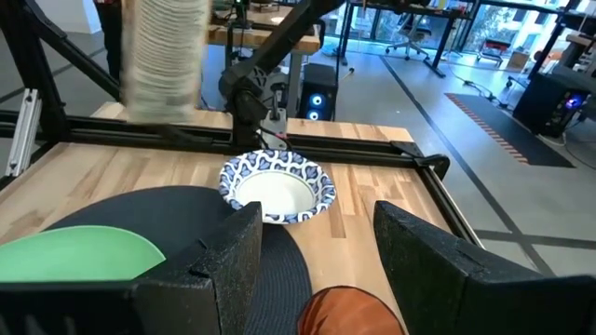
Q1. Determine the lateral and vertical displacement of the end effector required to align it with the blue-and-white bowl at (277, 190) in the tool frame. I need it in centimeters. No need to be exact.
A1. Left: 4 cm, down: 17 cm

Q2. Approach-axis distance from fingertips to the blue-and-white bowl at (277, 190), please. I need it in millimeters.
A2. 390 mm

